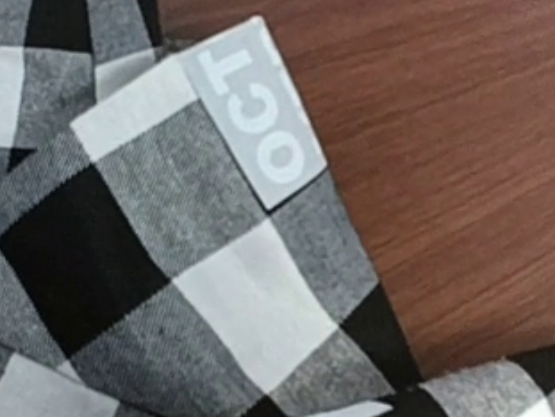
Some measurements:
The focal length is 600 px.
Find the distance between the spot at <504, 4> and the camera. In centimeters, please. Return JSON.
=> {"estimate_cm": 26.5}
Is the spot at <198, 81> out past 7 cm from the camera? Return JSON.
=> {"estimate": true}
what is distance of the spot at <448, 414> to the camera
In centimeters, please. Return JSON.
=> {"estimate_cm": 14.0}
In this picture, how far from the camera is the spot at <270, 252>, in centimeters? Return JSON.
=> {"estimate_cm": 16.3}
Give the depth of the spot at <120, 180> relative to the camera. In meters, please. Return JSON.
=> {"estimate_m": 0.151}
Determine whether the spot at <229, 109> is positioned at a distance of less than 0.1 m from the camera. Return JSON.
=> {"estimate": false}
